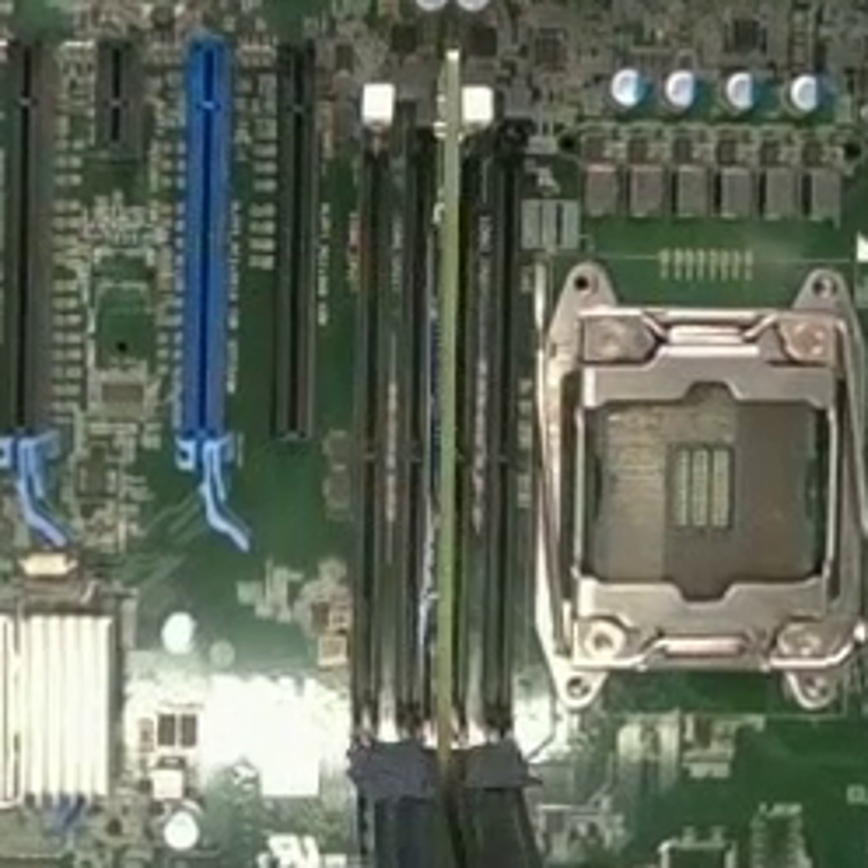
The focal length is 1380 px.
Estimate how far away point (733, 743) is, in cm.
32.4
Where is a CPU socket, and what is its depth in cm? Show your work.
Location: (705, 484)
Edges: (710, 309), (710, 666)
Size in the image = 666 − 309 = 357 px
Real size ≈ 8.3 cm
Distance from the camera = focal length × real size ÷ size in the image = 1380 × 8.3 ÷ 357 = 32.1 cm
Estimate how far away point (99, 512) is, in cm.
32.1
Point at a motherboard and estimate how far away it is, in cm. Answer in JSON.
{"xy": [323, 313], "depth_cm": 32.1}
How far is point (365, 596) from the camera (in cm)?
32.0
